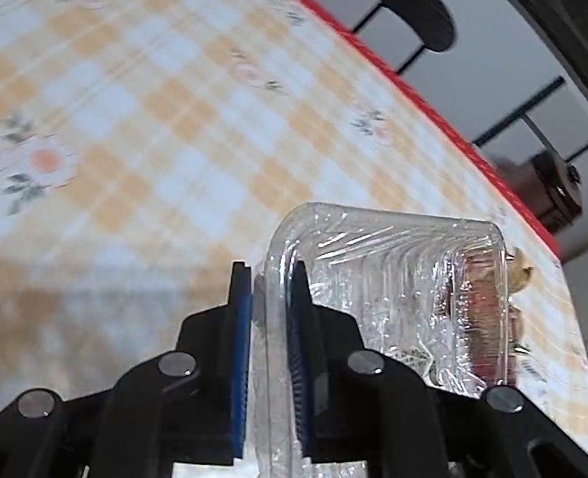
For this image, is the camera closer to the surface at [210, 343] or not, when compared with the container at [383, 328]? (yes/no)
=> yes
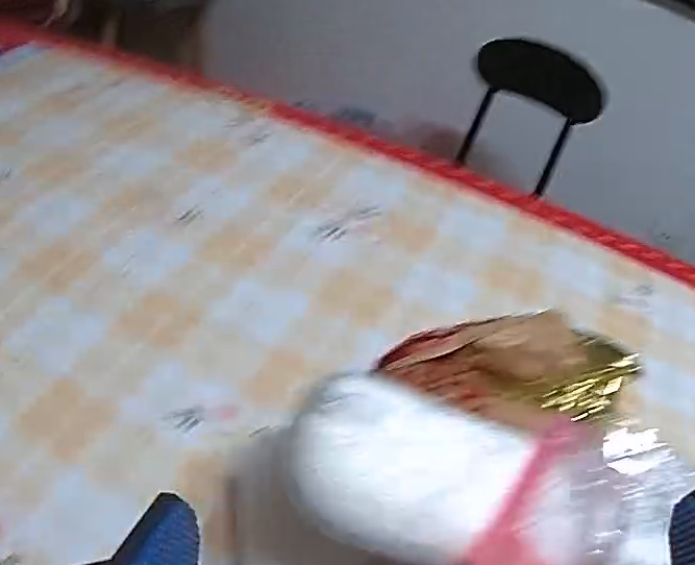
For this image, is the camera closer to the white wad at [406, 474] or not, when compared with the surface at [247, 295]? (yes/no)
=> yes
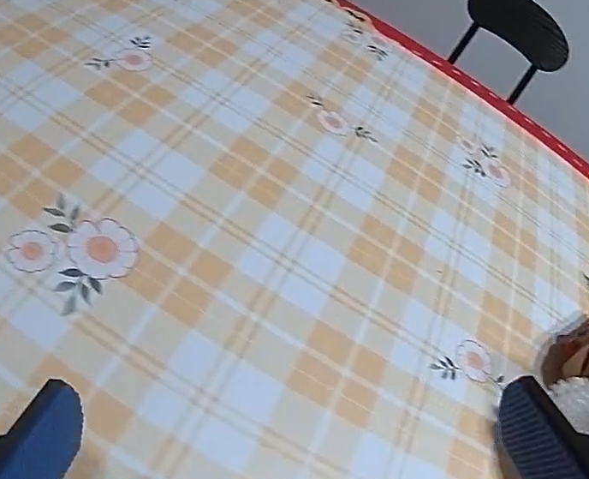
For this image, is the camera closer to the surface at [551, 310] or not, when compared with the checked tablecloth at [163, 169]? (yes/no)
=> no
